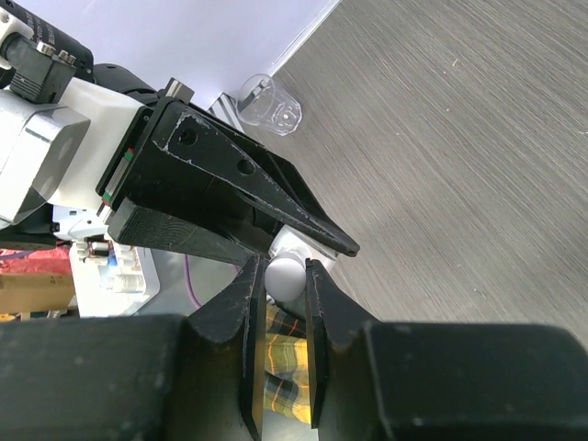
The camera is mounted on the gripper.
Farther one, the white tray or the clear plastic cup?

the white tray

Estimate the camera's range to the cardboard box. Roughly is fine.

approx. 2190 millimetres

